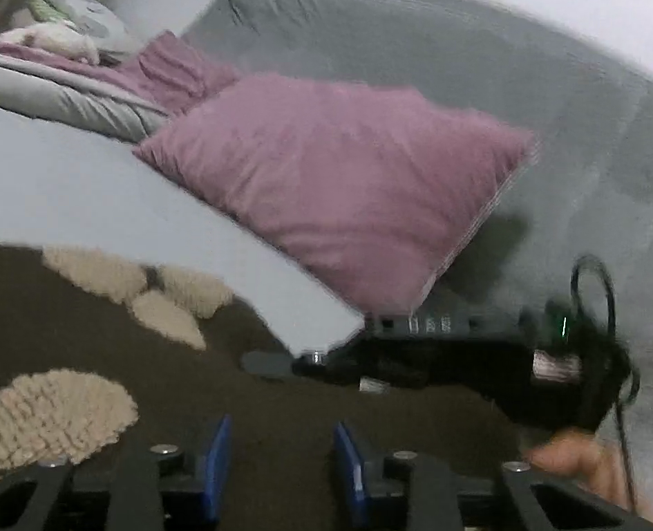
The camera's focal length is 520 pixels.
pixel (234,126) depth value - 893 millimetres
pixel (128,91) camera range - 1069 millimetres
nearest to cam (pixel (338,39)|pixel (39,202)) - pixel (39,202)
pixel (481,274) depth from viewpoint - 886 millimetres
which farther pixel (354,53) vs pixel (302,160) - pixel (354,53)
